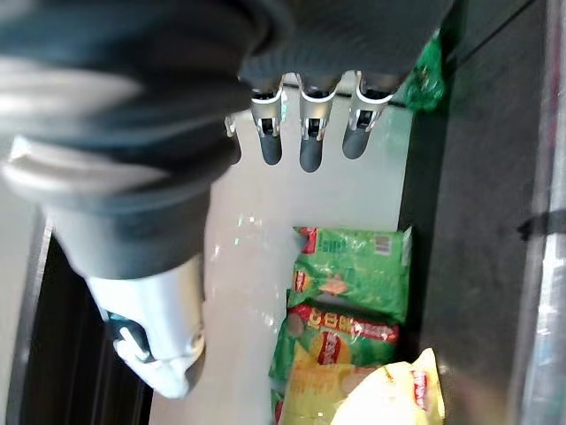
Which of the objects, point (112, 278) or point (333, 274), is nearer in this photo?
point (112, 278)

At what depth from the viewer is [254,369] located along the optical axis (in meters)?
0.49

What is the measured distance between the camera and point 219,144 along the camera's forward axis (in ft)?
0.20

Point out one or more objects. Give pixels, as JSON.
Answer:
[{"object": "green bag", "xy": [355, 274]}]

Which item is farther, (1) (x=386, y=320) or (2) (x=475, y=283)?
(1) (x=386, y=320)

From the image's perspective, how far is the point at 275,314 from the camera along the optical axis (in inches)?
19.53

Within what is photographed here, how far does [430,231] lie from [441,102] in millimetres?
205

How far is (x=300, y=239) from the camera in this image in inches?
20.11

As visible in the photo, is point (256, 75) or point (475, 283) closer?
point (256, 75)

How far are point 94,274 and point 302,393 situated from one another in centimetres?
41.3

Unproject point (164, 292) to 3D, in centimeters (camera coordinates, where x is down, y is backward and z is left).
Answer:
(1.6, -6.8, 2.6)

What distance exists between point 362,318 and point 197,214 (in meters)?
0.45

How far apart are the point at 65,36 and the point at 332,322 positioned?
1.535ft

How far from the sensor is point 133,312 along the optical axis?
7.0 centimetres

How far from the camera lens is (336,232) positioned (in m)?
0.48

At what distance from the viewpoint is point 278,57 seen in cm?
6.7

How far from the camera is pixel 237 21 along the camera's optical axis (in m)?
0.05

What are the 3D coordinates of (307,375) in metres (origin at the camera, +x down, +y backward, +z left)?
(0.221, -0.413, -0.056)
